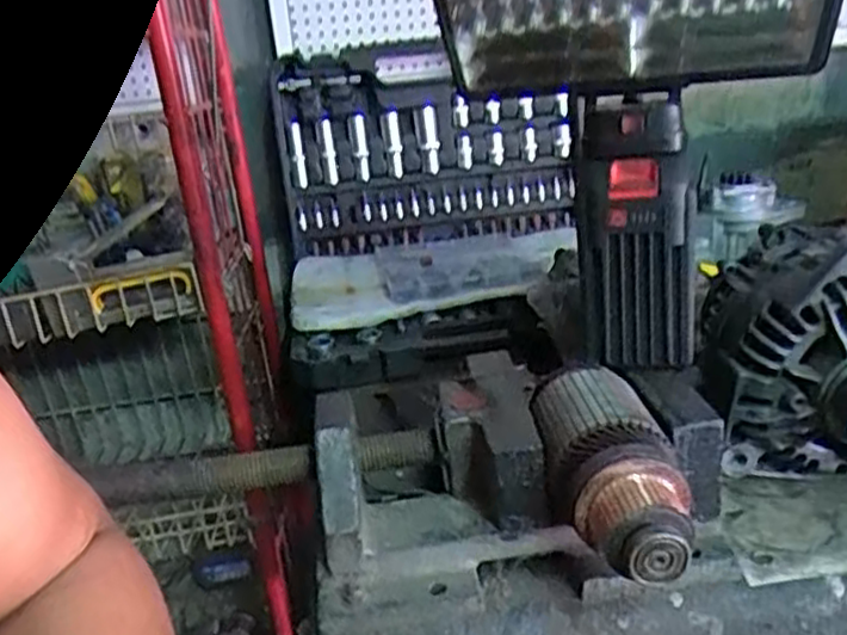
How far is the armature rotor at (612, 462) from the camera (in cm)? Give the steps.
Opposite edges: (597, 366), (643, 584)
Physical size ≈ 13.0 cm
Size in the image = sqrt((643 - 597)^2 + (584 - 366)^2) = 223 px
Focal length ≈ 820 px
Distance = focal length * physical size / size in the image = 820 * 13.0 / 223 = 47.8 cm
